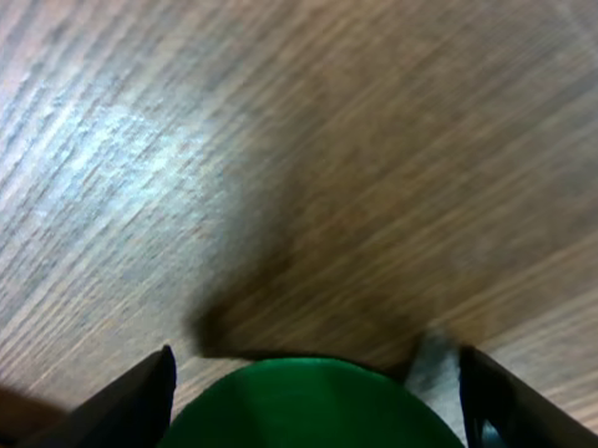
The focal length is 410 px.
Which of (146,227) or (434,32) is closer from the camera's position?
(434,32)

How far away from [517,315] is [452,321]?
0.014 meters

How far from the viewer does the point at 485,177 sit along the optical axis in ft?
0.236

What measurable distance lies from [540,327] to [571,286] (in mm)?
12

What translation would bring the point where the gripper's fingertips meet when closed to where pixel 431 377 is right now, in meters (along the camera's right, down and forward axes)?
(0.028, 0.004, 0.004)

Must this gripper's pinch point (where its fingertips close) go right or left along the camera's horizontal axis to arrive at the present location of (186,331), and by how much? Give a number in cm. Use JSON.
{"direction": "left", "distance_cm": 3.3}

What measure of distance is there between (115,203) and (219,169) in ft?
0.084

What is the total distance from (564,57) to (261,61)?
0.049 metres

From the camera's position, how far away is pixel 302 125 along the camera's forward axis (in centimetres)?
7.3

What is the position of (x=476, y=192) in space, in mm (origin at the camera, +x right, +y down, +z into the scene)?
(33, -6, 73)

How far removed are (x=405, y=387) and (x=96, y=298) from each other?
0.081 m

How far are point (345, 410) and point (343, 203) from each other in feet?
0.139

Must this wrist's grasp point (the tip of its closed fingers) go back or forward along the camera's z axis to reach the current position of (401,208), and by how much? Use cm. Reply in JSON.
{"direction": "back", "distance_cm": 1.7}

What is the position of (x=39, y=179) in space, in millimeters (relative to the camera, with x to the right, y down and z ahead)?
(-55, -9, 87)

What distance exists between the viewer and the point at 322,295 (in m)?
0.091

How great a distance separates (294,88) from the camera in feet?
0.229

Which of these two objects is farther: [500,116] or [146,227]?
[146,227]

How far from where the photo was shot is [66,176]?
0.281 ft

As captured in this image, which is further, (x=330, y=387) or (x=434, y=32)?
(x=330, y=387)

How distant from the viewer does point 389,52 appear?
6.4cm

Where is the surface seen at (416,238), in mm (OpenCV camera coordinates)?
(24, 3, 80)

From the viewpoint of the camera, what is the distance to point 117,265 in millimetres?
96

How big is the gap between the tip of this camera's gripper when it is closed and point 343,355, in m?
0.008

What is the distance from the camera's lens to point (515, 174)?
0.232 feet

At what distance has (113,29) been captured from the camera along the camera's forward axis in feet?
0.228
